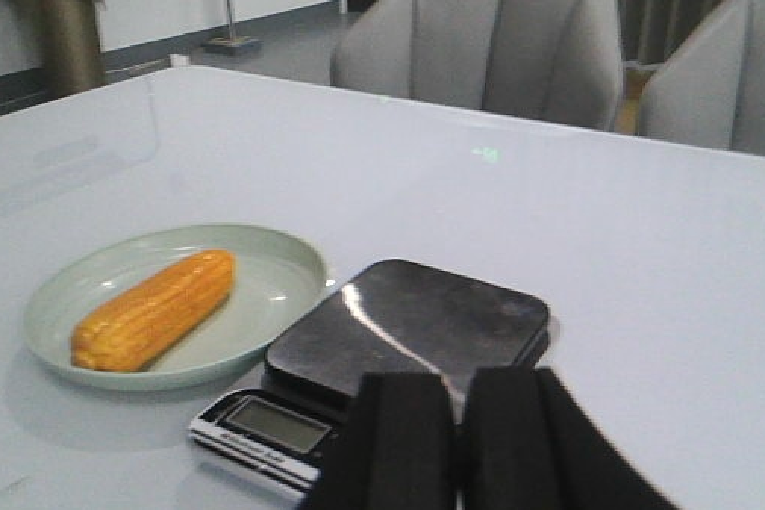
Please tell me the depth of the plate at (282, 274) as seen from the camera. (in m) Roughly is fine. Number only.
0.57
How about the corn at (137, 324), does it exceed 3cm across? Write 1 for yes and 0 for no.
1
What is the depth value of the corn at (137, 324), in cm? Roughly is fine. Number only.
46
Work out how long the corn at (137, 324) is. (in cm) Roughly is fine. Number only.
12
